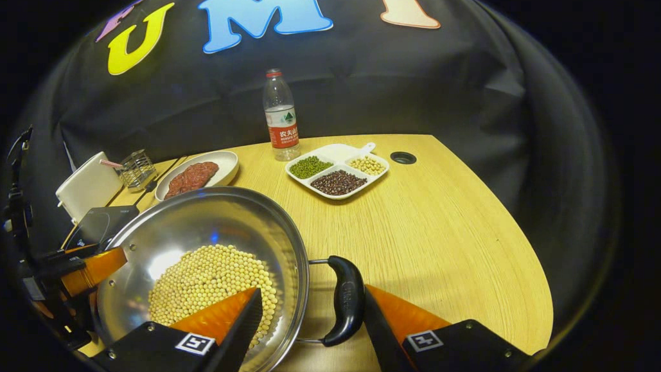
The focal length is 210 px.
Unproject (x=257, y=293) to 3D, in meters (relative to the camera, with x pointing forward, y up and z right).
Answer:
(0.115, -0.083, -0.048)

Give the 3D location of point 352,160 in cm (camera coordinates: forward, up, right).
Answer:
(38.5, 5.5, 4.2)

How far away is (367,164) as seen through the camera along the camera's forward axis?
0.377 metres

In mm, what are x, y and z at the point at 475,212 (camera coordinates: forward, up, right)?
(260, -38, 225)

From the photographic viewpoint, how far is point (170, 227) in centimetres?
20.6

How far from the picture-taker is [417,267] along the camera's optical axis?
0.198 meters

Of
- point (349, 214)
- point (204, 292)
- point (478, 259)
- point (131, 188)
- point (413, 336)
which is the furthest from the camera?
point (131, 188)

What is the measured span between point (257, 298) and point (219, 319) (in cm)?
3.9

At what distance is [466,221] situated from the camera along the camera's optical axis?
247 mm

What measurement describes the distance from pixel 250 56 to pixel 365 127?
36.6cm

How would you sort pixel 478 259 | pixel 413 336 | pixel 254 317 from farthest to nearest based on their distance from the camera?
pixel 478 259, pixel 254 317, pixel 413 336

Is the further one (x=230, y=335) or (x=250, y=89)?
(x=250, y=89)

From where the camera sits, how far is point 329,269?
20.8 centimetres

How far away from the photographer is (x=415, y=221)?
258 millimetres

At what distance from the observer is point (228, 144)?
1.739 ft

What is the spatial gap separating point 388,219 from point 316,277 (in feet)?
0.422

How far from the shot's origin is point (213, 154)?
17.62 inches

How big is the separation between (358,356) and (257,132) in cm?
56.6

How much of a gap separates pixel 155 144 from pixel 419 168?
2.528 ft

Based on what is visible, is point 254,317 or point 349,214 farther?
point 349,214

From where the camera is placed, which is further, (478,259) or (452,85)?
(452,85)

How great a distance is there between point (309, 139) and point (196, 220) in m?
0.369

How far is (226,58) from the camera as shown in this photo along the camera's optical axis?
38.4 cm
